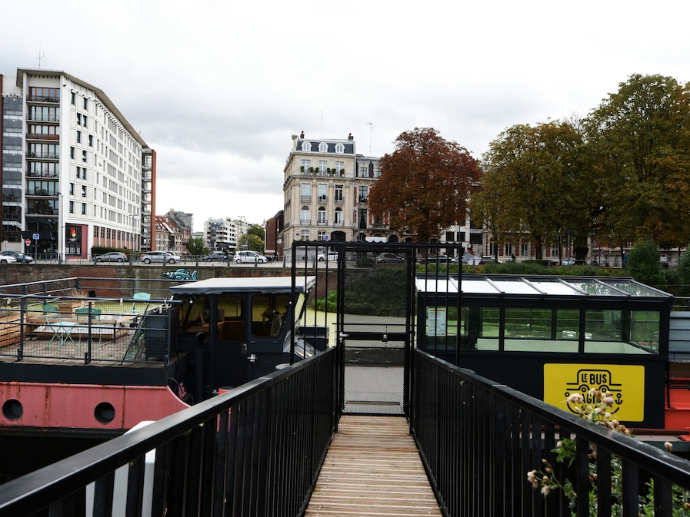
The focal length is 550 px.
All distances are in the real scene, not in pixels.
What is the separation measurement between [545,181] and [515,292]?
89.1 ft

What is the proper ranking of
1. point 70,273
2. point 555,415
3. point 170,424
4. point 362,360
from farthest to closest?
point 70,273 > point 362,360 > point 555,415 > point 170,424

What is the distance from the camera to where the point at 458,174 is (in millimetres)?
44173

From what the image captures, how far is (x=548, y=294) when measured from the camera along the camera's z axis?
9.10 m

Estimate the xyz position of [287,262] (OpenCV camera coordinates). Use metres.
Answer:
(-4.94, 0.36, 47.75)

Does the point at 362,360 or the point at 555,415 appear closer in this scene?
the point at 555,415

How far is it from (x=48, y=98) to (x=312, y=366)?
202 ft

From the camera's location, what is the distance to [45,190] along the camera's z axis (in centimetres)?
5585

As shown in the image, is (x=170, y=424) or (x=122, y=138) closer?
(x=170, y=424)

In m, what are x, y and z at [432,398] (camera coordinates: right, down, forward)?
(0.78, 1.24, 4.88)

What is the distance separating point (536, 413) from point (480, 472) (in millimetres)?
1080

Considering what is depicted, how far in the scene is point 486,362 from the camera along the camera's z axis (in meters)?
9.23

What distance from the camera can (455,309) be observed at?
9.12m

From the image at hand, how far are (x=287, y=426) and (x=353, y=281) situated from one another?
4.09 m

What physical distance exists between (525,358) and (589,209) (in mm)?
28543

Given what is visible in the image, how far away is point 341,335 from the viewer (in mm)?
6929

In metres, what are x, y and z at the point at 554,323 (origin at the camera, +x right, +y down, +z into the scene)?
(3.53, 1.11, 9.29)

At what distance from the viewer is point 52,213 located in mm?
55621

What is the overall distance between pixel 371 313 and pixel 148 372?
4.14 metres

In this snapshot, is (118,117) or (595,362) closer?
(595,362)

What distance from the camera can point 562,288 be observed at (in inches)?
383

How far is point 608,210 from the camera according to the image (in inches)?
1338

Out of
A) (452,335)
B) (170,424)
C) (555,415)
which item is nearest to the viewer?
(170,424)
